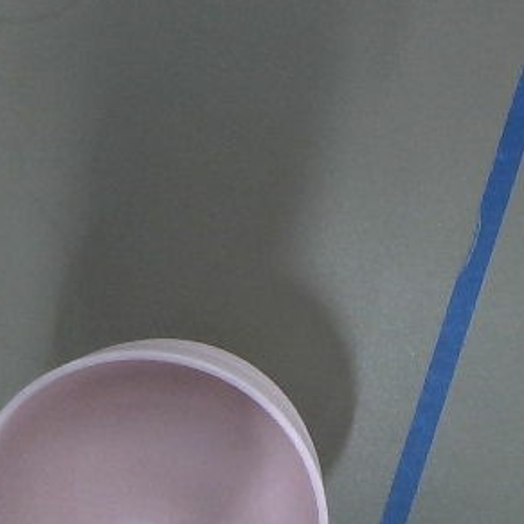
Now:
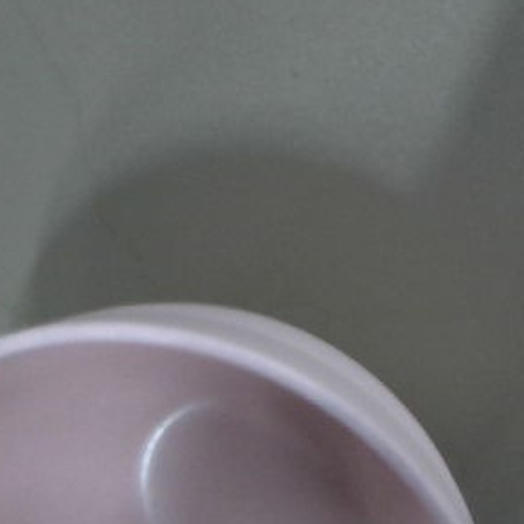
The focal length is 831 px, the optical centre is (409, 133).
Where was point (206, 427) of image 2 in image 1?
[161, 408]
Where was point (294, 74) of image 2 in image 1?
[188, 206]
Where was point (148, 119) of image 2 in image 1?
[108, 240]
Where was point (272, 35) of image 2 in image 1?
[173, 186]
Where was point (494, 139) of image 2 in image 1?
[301, 228]
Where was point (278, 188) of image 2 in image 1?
[186, 269]
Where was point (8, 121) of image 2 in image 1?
[25, 251]
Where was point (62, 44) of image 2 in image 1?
[53, 204]
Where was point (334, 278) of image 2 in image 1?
[223, 315]
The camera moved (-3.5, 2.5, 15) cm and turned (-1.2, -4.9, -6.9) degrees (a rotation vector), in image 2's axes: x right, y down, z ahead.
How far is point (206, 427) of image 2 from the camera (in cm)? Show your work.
Match in image 1: (161, 408)
Lens distortion: small
Corrected for the turn = (161, 408) rotated by (1.2, 4.9, 6.9) degrees = (209, 356)
Shift in y = 356 - 427 = -71 px
Pixels from centre = 356 - 133 = 223 px
Depth = (focal length · move down - pixels from centre · move ahead) / shift = (831 · 2.5 - 223 · 15) / (-71) = (2077.5 - 3345) / (-71) = -1267.5 / (-71) = 17.9 cm
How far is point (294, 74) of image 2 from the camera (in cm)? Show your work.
Match in image 1: (188, 206)
Lens distortion: small
Corrected for the turn = (188, 206) rotated by (1.2, 4.9, 6.9) degrees = (257, 165)
Shift in y = 165 - 74 = 91 px
Pixels from centre = 165 - 133 = 32 px
Depth = (focal length · move down - pixels from centre · move ahead) / shift = (831 · 2.5 - 32 · 15) / 91 = (2077.5 - 480) / 91 = 1597.5 / 91 = 17.6 cm
